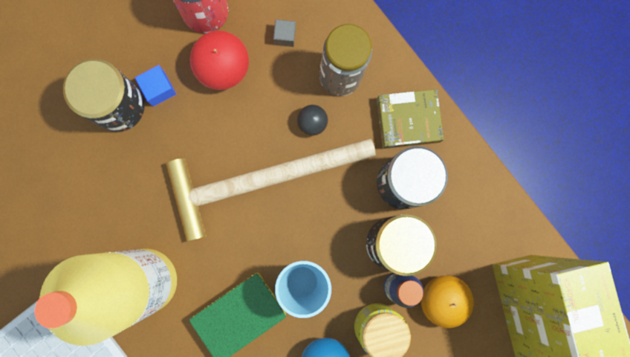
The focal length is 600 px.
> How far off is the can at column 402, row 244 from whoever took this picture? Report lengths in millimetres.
724 mm
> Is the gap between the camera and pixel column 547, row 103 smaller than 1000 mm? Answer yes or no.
no
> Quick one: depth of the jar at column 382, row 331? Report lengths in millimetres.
729 mm
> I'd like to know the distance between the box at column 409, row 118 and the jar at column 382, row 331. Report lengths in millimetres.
289 mm
